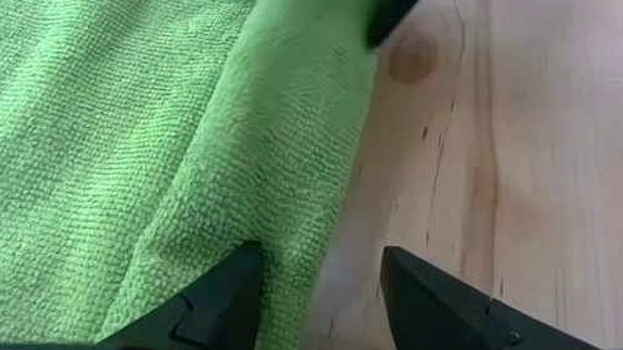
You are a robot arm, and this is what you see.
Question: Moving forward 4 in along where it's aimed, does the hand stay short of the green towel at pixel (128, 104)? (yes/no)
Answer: no

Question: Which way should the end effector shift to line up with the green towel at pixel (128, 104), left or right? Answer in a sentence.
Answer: In the photo, the green towel at pixel (128, 104) is found to the left of the gripper.

